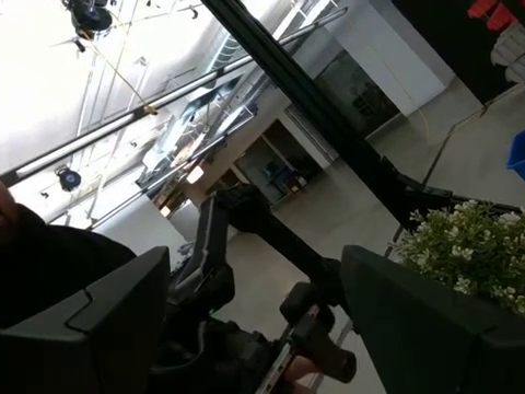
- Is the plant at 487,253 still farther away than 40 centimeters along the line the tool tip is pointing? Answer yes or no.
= no
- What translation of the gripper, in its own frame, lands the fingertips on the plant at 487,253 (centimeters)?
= right 27.2, down 12.7, forward 23.2
